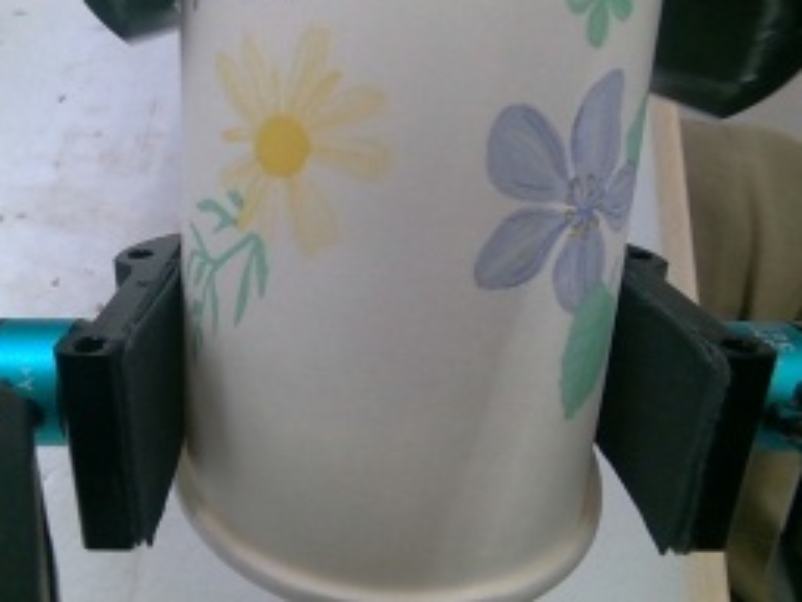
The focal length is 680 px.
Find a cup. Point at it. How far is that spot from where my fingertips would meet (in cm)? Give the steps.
Where the fingertips would meet: pixel (379, 322), depth ≈ 11.4 cm
Cup: pixel (419, 38), depth ≈ 5.4 cm
Forward = object depth - fingertip depth = 5.4 - 11.4 = -6.0 cm
Right of the fingertips ≈ -0.2 cm
Down from the fingertips ≈ -2.6 cm
Distance = sqrt(forward^2 + right^2 + down^2) = sqrt((-6.0)^2 + (-0.2)^2 + (-2.6)^2) = 6.5 cm
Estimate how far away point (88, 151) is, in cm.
22.5
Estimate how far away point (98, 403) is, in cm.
6.6
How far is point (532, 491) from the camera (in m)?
0.070
